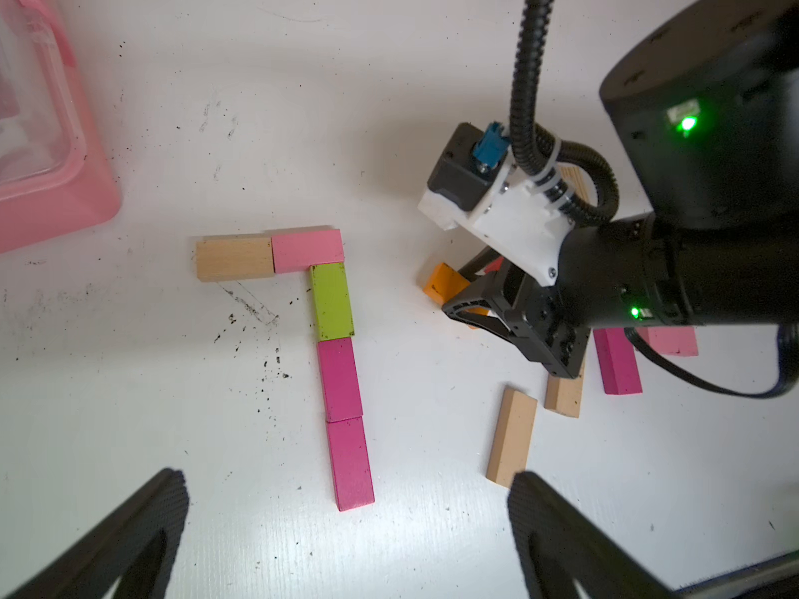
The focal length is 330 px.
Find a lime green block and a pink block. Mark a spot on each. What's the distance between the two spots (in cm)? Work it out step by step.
Lime green block: pixel (329, 283), depth ~ 28.1 cm
Pink block: pixel (346, 433), depth ~ 26.0 cm
Difference in the image plane ~ 11.1 cm
Depth difference = 28.1 - 26.0 = 2.1 cm
Distance = sqrt(difference in the image plane**2 + depth difference**2) = sqrt(11.1**2 + 2.1**2) = 11.3 cm
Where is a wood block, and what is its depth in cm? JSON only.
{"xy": [336, 352], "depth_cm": 27.2}
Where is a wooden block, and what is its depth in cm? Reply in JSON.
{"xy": [516, 416], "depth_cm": 28.9}
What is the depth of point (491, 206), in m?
0.187
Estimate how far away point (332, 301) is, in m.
0.278
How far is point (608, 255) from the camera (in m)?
0.185
